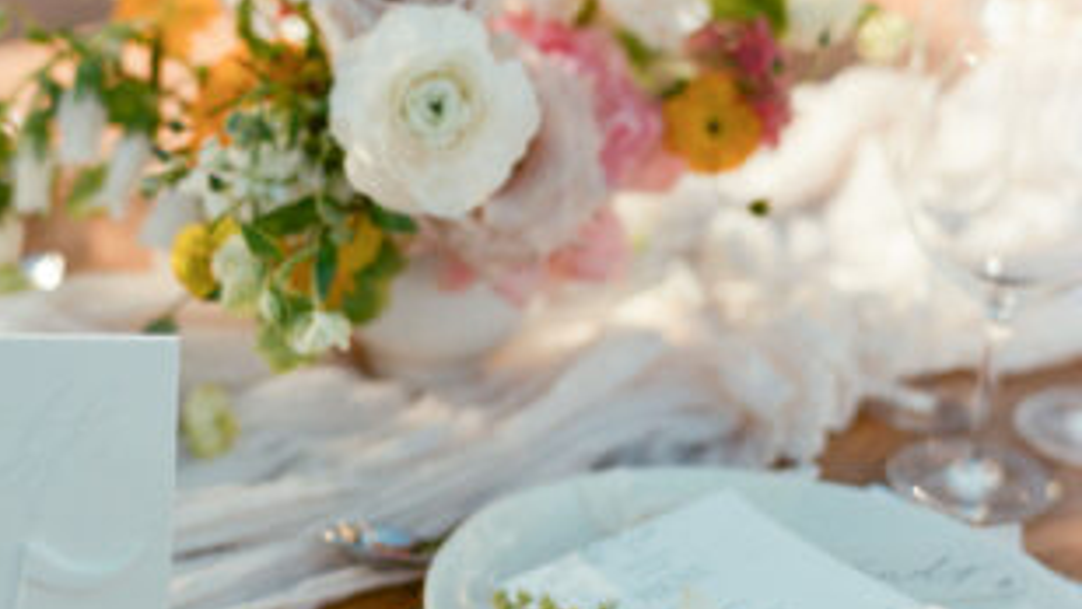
**Question:** Distance of the white ceramic vase from the lens? Use metres.
**Answer:** 1.48 meters

**Question:** Give the depth of the floral centerpiece relative to the camera. Use metres.
**Answer:** 1.33 meters

